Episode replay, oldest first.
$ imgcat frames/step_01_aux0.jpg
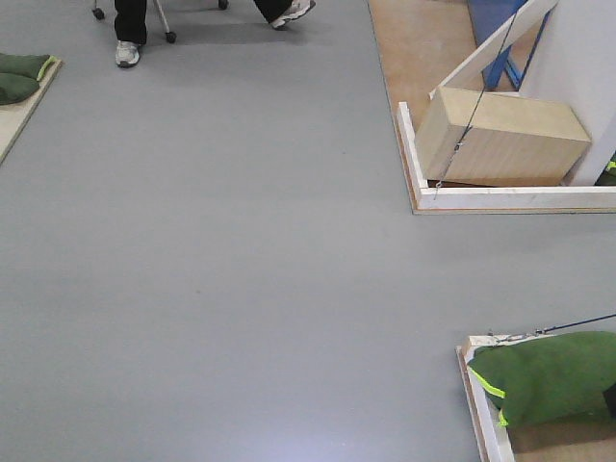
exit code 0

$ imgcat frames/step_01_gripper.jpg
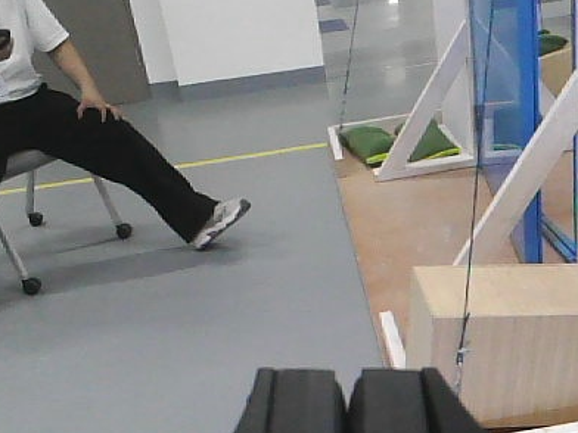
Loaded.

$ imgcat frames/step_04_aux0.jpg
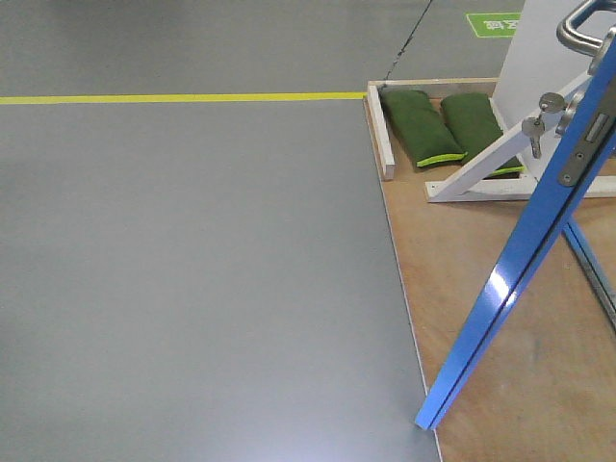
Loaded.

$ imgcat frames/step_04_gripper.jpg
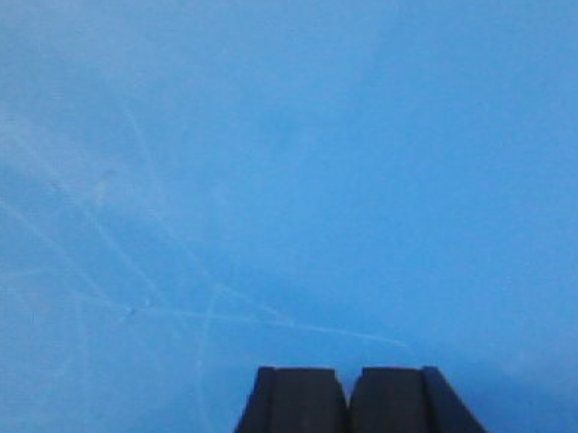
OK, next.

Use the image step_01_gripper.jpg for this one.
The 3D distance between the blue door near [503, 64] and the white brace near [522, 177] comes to 0.42 m.
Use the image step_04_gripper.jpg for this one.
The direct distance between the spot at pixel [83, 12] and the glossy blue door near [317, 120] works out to 0.05 m.
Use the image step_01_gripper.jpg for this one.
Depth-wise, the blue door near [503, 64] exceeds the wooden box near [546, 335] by 0.74 m.
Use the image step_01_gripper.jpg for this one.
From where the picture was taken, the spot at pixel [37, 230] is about 3.03 m away.
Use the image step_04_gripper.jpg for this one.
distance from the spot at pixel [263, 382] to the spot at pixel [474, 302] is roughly 0.04 m
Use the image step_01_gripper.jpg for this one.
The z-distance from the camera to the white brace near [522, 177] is 1.75 m.
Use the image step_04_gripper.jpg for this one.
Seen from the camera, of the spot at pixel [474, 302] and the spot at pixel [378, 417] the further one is the spot at pixel [474, 302].
